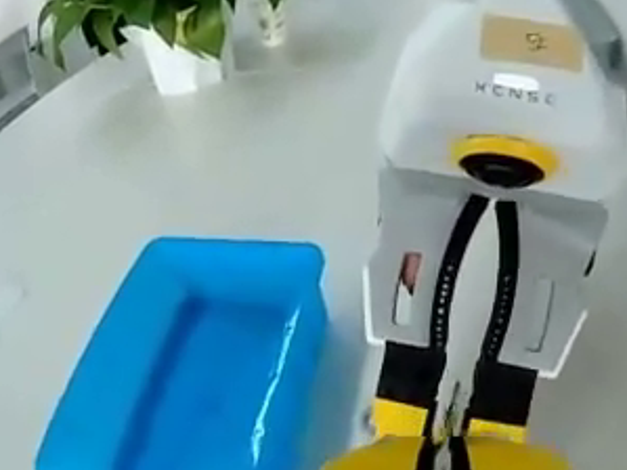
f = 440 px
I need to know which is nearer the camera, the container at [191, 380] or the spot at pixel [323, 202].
container at [191, 380]
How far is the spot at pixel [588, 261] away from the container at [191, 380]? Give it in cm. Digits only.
22.1
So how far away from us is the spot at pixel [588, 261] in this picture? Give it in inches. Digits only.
5.2
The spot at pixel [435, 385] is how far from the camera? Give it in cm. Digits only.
14.6
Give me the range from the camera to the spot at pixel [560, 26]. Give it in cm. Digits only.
8.7
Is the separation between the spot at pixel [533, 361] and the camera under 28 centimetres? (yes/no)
Yes.
